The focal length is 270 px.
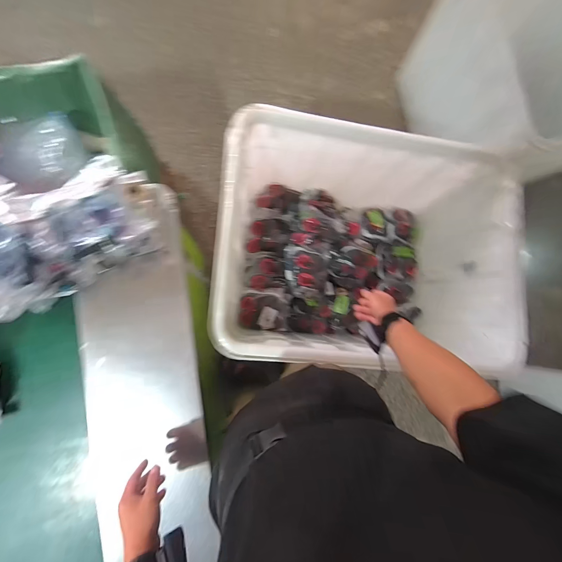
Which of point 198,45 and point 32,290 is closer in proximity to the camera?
point 32,290

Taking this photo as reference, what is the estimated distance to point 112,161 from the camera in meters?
0.575

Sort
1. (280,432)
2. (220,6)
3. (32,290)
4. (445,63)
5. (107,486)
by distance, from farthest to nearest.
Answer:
(220,6)
(445,63)
(107,486)
(32,290)
(280,432)

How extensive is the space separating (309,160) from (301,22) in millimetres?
1225

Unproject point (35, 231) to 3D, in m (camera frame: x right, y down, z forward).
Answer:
(-0.447, -0.091, 0.496)

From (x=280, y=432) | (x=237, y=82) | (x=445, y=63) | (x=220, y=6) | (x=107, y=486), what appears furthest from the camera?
(x=220, y=6)

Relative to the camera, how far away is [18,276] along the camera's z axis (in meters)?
0.504

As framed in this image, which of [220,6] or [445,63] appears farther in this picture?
[220,6]

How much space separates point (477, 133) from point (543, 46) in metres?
0.536

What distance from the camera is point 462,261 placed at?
1026mm

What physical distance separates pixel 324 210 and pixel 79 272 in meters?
0.901

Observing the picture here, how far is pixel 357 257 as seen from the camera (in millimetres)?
1239

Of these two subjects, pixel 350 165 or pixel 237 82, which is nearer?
pixel 350 165

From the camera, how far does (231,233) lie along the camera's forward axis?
78.3 centimetres

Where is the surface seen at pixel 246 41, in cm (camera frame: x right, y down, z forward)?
(-20.7, -143.5, 163.3)

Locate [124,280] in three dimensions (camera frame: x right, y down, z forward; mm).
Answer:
(-383, -2, 668)

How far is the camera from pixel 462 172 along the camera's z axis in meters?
0.943

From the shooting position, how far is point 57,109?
889mm

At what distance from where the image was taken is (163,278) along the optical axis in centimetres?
67.8

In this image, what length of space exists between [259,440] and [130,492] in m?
0.316

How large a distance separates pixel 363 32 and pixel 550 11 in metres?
0.872

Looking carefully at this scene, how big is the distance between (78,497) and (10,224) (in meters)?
0.603

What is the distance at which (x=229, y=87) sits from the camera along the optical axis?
1.467m
